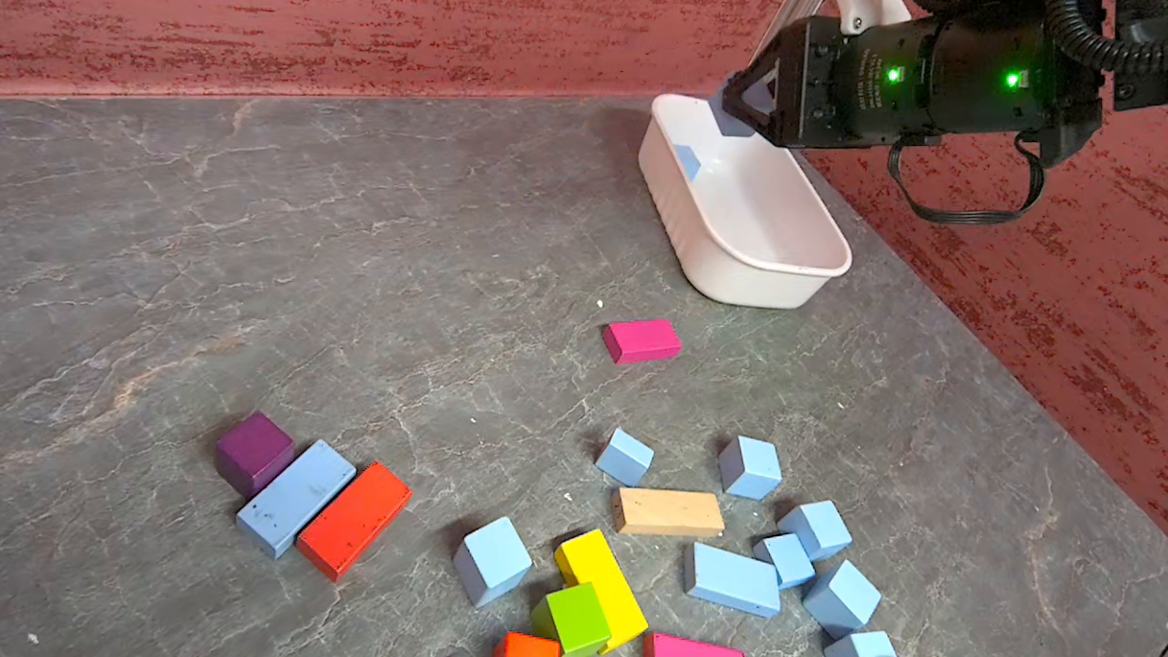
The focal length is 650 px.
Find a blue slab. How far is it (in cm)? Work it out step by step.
Location: (731, 580)
Edges: (685, 566), (777, 593)
Apparent span = √((777 − 685)² + (593 − 566)²) = 96 px
Actual span ≈ 6.5 cm
Depth = focal length × actual span / apparent span = 650 × 6.5 / 96 = 44.0 cm
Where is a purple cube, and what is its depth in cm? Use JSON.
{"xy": [257, 452], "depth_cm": 35.0}
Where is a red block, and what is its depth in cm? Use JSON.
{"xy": [372, 500], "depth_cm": 37.0}
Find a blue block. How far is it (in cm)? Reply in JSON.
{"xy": [309, 484], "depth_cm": 36.3}
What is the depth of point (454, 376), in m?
0.460
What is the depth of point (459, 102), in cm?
68.2
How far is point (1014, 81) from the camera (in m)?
0.290
